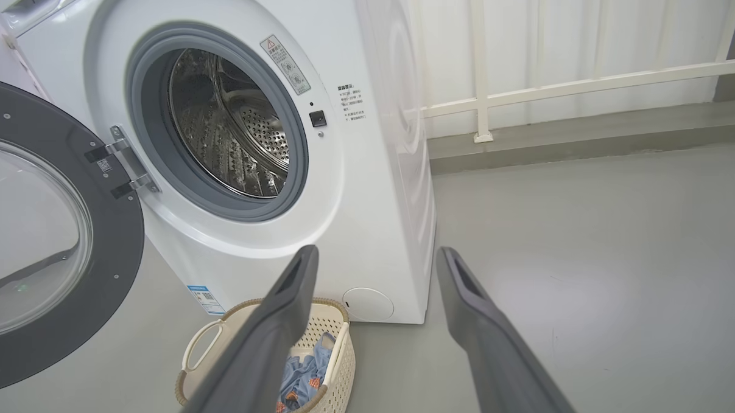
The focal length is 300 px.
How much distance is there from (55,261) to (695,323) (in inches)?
41.49

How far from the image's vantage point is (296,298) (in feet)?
0.238

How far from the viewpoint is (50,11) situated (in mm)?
387

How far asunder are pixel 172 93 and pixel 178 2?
0.222 metres

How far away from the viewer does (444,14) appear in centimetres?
98.8

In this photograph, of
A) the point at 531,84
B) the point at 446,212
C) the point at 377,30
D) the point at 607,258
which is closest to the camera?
the point at 377,30

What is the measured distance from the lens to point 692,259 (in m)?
0.578

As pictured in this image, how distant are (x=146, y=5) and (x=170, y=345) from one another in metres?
0.748

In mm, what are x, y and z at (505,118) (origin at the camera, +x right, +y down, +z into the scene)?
(559, -356, 1203)

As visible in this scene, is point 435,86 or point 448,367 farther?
point 435,86

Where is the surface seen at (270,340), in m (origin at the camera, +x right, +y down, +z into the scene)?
(-0.020, 0.028, 0.062)

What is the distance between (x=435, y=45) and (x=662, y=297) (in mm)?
953

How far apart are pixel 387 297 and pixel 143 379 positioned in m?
0.613

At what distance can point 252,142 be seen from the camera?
0.752 metres

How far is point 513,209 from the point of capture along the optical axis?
87.3cm

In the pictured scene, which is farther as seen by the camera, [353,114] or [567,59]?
[567,59]

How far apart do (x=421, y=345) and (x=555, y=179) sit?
2.356 feet

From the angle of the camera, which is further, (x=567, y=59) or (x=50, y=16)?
(x=567, y=59)

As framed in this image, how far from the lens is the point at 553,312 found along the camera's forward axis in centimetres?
56.8

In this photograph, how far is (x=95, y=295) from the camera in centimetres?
48.5

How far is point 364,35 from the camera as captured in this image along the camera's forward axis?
344 mm

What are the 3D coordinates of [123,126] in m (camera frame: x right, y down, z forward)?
(-0.432, -0.142, 0.510)

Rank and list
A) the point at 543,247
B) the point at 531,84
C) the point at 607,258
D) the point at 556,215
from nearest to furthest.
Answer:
the point at 607,258 < the point at 543,247 < the point at 556,215 < the point at 531,84
